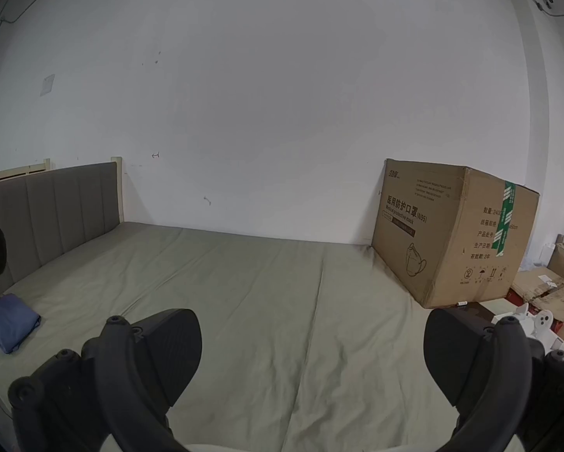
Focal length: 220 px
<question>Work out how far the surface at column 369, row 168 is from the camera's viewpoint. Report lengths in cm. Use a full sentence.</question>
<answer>The range from the camera to the surface at column 369, row 168 is 106.8 centimetres.</answer>
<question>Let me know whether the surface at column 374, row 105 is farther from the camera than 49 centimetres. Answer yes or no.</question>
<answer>Yes</answer>
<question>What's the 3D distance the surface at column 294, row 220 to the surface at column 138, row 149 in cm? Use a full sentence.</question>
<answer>A straight line from the surface at column 294, row 220 to the surface at column 138, row 149 would be 98.2 centimetres long.</answer>
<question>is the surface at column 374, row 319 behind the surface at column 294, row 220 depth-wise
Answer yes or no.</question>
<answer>No</answer>
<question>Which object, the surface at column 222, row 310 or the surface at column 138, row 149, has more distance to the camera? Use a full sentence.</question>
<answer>Of the pair the surface at column 222, row 310 and the surface at column 138, row 149, the one farther out is the surface at column 138, row 149.</answer>
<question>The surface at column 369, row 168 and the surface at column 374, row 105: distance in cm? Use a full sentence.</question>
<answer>The distance separating the surface at column 369, row 168 and the surface at column 374, row 105 is roughly 34.0 centimetres.</answer>
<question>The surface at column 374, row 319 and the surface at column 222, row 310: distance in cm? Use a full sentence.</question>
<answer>Going straight from the surface at column 374, row 319 to the surface at column 222, row 310 covers 43.6 centimetres.</answer>
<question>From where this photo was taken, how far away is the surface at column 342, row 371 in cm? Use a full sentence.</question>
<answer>The surface at column 342, row 371 appears at a camera distance of 41.0 centimetres.</answer>
